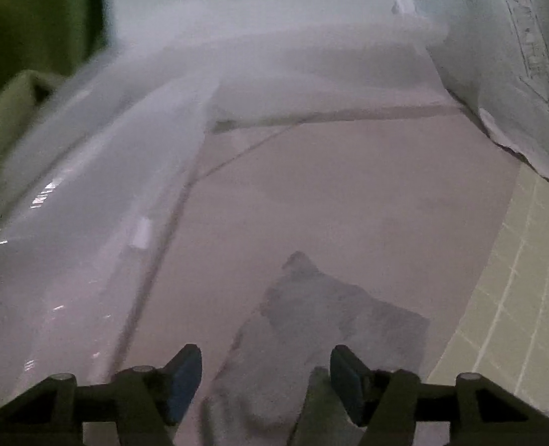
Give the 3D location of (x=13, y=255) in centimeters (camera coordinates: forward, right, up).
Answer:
(14.9, -12.9, -1.3)

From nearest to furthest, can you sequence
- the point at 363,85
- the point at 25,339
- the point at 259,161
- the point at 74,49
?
1. the point at 25,339
2. the point at 74,49
3. the point at 259,161
4. the point at 363,85

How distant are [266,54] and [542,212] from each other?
1.082ft

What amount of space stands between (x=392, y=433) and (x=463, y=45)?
45.5cm

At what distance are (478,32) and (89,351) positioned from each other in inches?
19.08

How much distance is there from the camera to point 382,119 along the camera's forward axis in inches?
13.71

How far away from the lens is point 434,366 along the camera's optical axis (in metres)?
0.197

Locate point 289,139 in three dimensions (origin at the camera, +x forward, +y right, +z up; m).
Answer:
(0.298, 0.012, 0.068)

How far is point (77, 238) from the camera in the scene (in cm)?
17.6

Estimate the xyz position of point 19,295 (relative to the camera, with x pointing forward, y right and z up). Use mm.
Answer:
(150, -128, -34)

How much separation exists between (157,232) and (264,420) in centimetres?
12.5

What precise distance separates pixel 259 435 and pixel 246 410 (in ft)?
0.046

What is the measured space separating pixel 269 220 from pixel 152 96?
111mm

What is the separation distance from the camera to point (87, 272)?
176 mm

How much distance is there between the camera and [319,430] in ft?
0.530

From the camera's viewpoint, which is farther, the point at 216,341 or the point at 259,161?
the point at 259,161

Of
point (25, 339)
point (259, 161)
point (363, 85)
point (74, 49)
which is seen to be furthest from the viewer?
point (363, 85)

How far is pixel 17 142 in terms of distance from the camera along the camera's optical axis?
161 millimetres

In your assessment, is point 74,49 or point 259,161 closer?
point 74,49

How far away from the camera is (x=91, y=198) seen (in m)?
0.183

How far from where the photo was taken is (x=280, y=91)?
1.003 ft

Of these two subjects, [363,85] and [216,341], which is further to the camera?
[363,85]

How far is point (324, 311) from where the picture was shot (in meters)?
0.207
